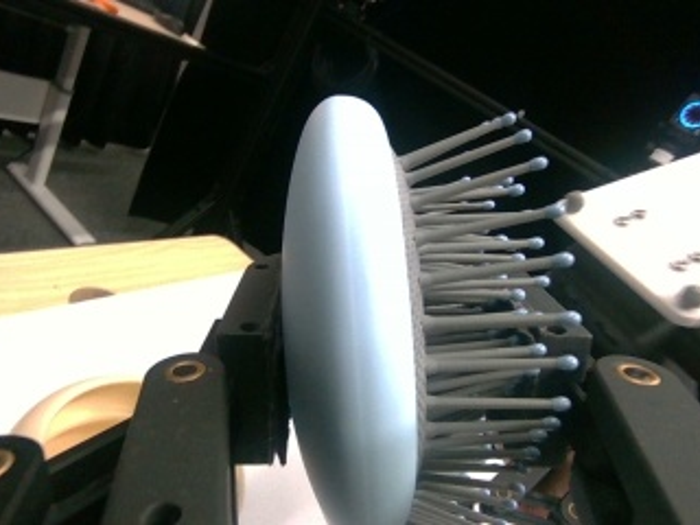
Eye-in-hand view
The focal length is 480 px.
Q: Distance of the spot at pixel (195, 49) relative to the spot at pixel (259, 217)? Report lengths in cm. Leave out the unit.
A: 54.4
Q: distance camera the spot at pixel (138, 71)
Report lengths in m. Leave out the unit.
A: 2.004
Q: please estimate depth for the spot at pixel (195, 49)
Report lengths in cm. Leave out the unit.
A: 117.3
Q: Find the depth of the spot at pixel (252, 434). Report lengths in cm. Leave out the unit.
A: 8.0
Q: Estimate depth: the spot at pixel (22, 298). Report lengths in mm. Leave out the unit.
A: 388
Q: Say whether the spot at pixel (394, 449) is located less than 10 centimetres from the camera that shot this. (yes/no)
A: yes
